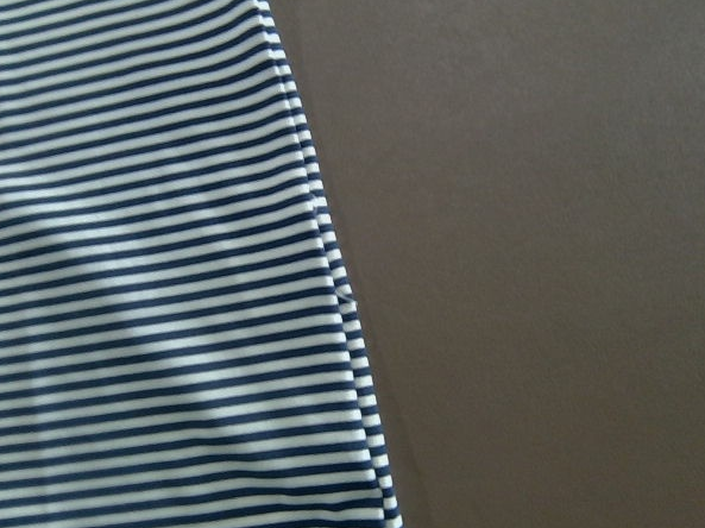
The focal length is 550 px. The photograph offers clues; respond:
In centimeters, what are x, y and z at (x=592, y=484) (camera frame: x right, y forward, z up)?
(7.4, 17.0, -6.8)

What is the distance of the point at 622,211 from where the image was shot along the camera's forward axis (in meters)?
0.176

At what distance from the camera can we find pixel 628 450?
6.70 inches

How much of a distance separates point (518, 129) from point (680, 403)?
99 millimetres

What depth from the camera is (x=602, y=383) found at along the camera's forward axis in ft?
0.566

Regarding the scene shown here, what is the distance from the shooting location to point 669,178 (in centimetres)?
17.6

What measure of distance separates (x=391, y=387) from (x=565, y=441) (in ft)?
0.183

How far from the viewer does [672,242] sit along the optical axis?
174 millimetres

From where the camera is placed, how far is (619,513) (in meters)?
0.168

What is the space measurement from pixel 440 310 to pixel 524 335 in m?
0.028

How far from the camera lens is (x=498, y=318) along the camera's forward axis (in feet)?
0.579

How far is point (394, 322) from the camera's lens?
0.588ft

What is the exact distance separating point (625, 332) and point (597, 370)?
1.5cm

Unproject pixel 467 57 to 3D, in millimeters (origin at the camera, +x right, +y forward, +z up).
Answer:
(39, 184, 69)

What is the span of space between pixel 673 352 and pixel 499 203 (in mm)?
70

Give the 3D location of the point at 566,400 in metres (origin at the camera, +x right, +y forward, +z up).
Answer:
(0.067, 0.173, -0.043)

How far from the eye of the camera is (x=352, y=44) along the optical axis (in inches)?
7.40

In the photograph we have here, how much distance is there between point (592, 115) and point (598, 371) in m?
0.082
